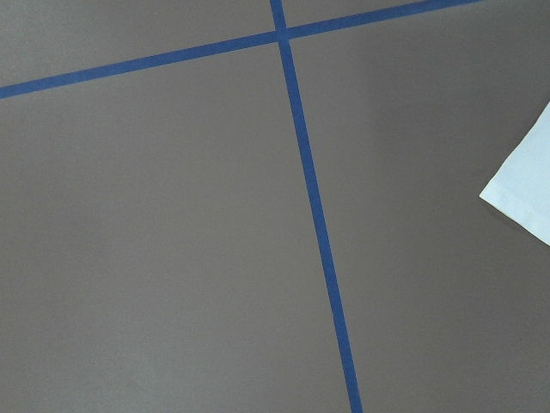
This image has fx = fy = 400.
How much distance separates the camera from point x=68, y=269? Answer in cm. Its depth is about 36.0 cm.
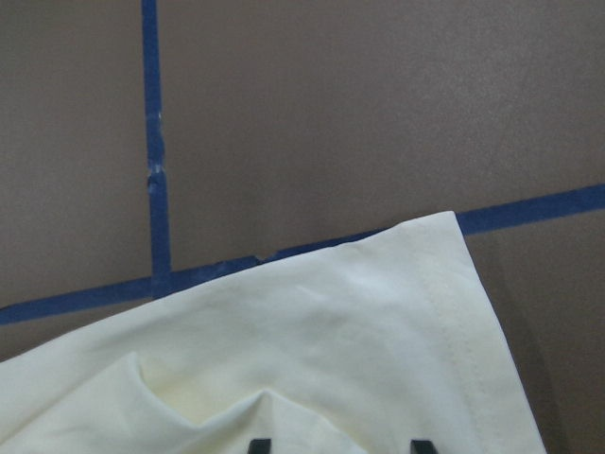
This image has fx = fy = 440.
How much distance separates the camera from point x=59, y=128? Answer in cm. Its depth is about 25.2 cm.
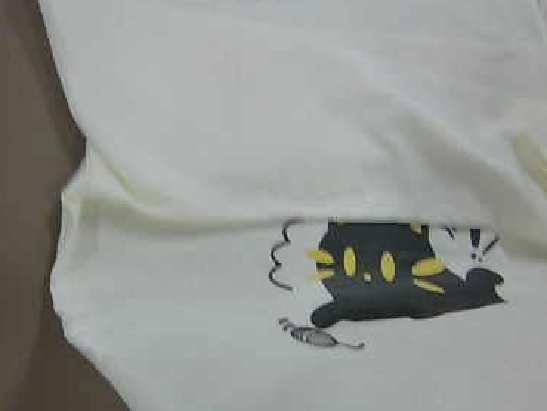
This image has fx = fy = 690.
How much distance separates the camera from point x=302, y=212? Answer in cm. Its depth is about 46.6 cm.
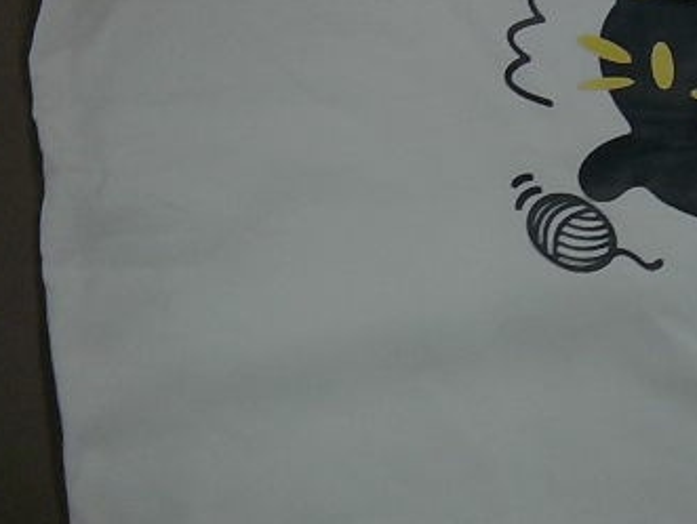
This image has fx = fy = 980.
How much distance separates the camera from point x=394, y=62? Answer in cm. Its depth is about 31.5 cm.
